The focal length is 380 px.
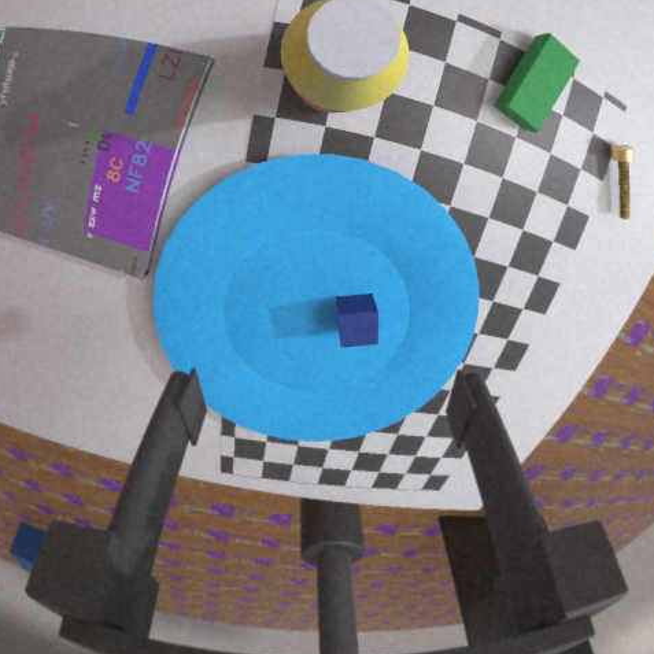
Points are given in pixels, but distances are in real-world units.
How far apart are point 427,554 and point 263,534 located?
1182mm

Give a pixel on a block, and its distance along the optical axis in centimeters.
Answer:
[357, 320], 25.0 centimeters

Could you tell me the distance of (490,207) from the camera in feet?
0.790

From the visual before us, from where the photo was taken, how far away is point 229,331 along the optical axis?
28.1 centimetres

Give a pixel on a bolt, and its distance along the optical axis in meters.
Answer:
(623, 176), 0.211 meters

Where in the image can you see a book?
(70, 137)

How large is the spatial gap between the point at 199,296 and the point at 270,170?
4.00 inches

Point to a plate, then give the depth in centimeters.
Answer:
(285, 284), 26.3 centimeters

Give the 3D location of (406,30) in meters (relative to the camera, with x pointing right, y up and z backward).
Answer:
(0.046, 0.180, -0.179)

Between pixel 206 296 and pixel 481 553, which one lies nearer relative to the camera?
pixel 206 296

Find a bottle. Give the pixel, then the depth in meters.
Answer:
(344, 51), 0.101 meters

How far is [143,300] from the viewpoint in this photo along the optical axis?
0.269 metres

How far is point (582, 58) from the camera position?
0.586ft

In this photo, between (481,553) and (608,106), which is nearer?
(608,106)

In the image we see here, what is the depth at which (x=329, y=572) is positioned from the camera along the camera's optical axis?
417mm

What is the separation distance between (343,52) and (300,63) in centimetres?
2.6

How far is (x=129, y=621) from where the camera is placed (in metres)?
0.063

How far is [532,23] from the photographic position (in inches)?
6.70

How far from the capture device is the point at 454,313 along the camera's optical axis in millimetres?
271

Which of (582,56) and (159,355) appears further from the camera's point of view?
(159,355)

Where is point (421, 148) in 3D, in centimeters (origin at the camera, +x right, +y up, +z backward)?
(5.9, 11.4, -22.0)

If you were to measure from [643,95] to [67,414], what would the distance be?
0.604 meters
